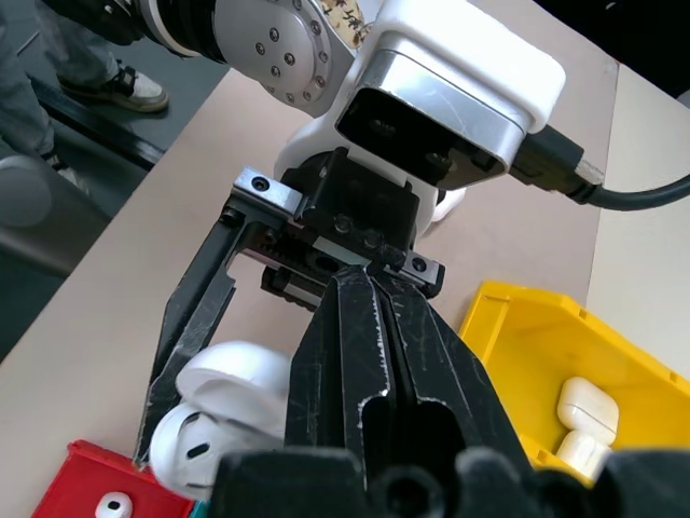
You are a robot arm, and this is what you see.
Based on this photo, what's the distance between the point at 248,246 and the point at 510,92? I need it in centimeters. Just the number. 8.4
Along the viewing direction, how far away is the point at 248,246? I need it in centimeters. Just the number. 13.2
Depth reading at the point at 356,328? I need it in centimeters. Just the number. 6.9
